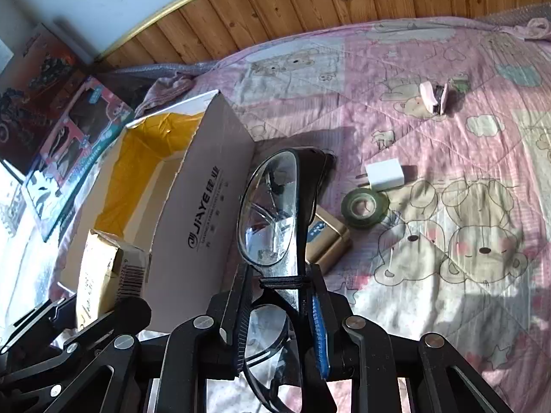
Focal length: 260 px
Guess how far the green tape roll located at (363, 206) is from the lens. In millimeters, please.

300

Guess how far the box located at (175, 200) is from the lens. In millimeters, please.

260

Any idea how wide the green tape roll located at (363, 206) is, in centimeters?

5.4

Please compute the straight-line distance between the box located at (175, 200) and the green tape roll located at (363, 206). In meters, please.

0.211

